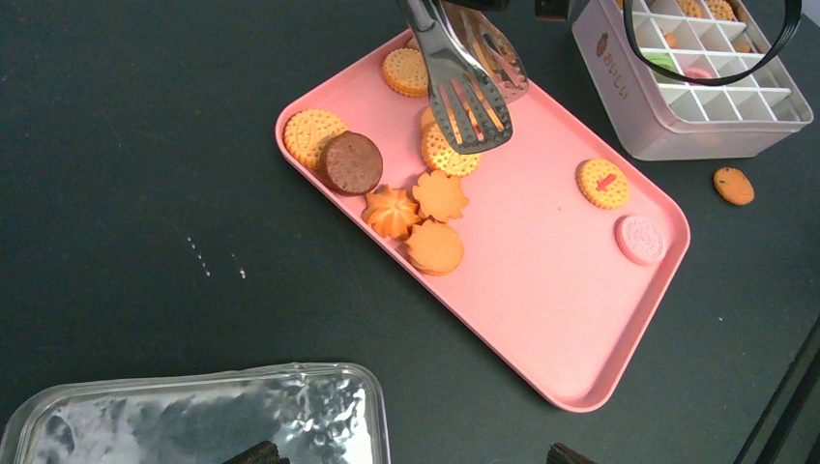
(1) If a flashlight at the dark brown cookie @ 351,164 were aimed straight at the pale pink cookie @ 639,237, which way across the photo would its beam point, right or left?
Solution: right
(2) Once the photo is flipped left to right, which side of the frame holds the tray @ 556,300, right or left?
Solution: left
